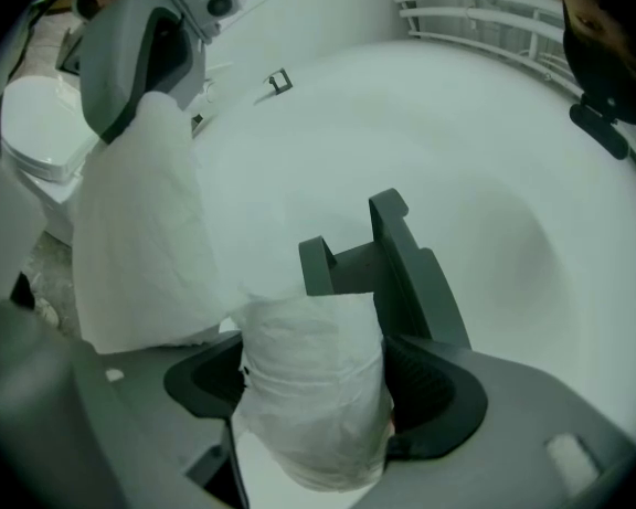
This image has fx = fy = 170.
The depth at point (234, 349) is 6 cm.
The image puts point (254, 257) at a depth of 27 cm.
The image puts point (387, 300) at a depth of 18 cm.
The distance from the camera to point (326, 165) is 29 cm.
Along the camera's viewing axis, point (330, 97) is 43 cm out.
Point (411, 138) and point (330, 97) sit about 38 cm from each other.
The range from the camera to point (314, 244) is 16 cm.
